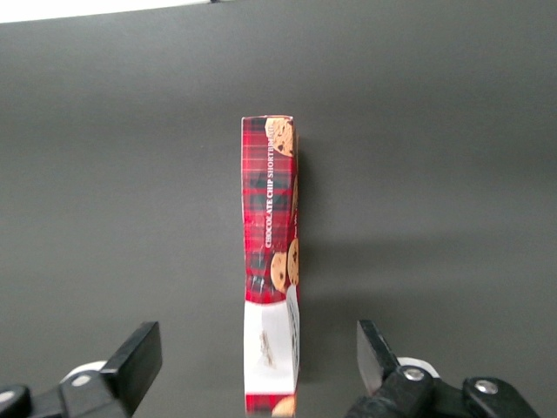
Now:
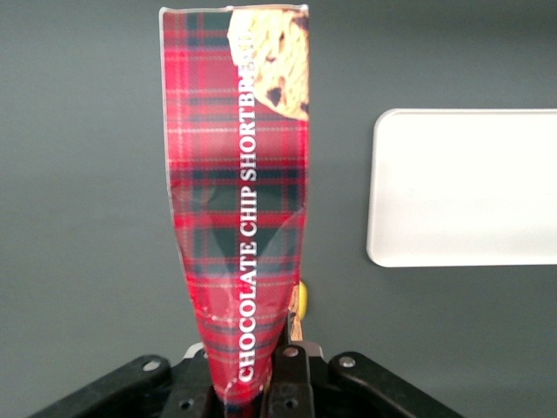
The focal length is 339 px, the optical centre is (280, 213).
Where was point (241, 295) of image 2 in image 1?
moved
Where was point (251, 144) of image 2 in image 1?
moved
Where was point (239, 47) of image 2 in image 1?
moved
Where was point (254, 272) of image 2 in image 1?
moved
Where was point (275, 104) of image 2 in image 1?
moved
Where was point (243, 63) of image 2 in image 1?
moved
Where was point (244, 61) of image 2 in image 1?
moved
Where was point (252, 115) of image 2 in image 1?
moved
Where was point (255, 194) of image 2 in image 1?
moved
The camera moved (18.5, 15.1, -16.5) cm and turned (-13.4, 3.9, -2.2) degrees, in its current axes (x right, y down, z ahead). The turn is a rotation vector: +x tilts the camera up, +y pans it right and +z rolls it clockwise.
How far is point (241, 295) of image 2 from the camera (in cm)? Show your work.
In image 1: it moved, so can't triangulate
Depth by eye: about 8.6 cm
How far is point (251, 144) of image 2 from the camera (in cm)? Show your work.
In image 1: it moved, so can't triangulate
Depth by eye: about 8.2 cm
